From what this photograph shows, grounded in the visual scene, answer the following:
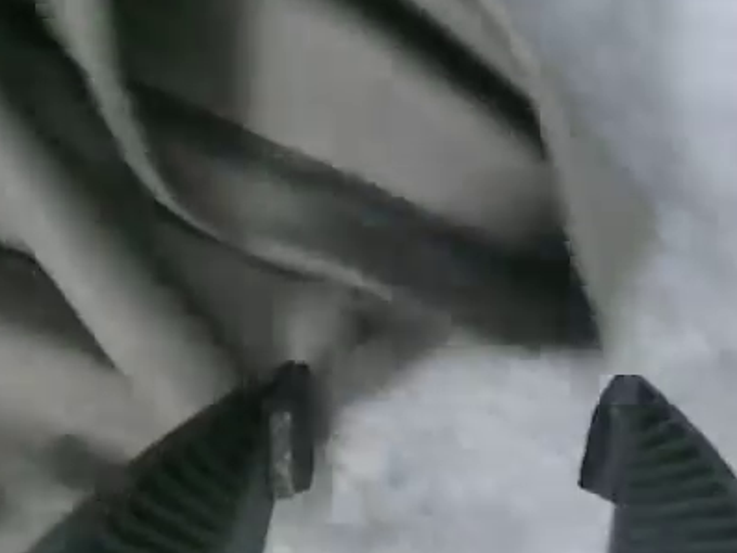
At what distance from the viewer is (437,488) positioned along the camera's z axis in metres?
0.18

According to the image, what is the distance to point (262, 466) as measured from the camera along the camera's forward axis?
11.5 cm

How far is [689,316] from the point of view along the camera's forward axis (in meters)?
0.16

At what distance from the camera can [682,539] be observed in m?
0.09

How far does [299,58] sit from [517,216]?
0.148ft

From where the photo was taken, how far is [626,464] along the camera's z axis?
10.6cm

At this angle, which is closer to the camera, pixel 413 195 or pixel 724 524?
pixel 724 524

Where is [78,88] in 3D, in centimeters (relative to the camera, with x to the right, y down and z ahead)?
(-4.8, -3.1, 13.8)

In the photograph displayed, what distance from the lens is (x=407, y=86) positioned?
0.436ft

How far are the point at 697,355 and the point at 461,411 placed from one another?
0.05m

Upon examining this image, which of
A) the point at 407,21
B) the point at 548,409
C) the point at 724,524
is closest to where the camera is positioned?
the point at 724,524

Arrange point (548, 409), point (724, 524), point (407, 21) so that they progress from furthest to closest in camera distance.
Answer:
point (548, 409) → point (407, 21) → point (724, 524)

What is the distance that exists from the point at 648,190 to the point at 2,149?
11.0 centimetres

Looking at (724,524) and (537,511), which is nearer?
(724,524)

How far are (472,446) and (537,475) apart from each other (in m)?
0.02

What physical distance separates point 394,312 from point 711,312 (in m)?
0.06

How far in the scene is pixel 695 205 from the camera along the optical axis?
5.94 inches

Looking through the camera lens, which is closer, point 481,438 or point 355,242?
point 355,242

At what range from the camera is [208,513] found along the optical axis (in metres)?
0.10

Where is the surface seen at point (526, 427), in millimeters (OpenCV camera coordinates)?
(32, 31, 175)

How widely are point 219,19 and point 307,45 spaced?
0.01 meters

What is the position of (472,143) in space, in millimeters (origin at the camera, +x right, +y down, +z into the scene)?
(17, -22, 137)

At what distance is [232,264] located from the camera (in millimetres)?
148
